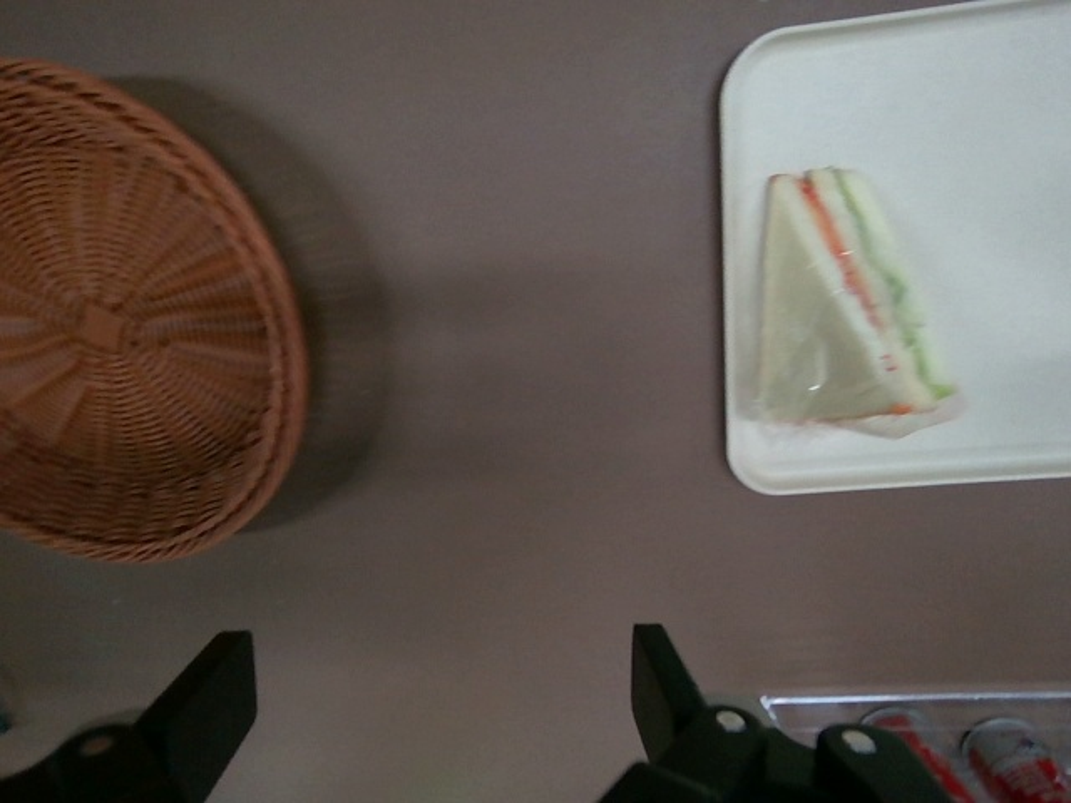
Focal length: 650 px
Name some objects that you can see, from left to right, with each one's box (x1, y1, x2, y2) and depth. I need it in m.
1. brown wicker basket: [0, 60, 308, 562], 0.424 m
2. white tray: [721, 0, 1071, 494], 0.348 m
3. wrapped sandwich: [760, 167, 956, 437], 0.385 m
4. red silver can: [962, 718, 1071, 803], 0.450 m

